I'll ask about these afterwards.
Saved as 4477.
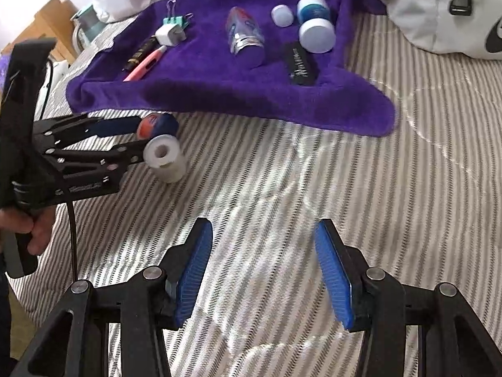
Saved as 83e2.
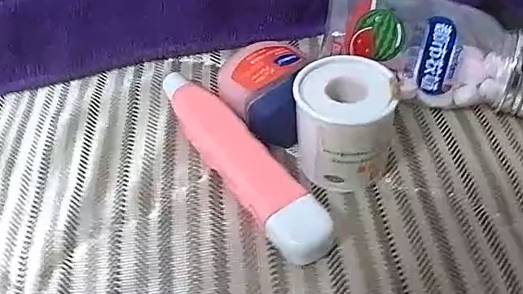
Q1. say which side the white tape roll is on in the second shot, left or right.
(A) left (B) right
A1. (B)

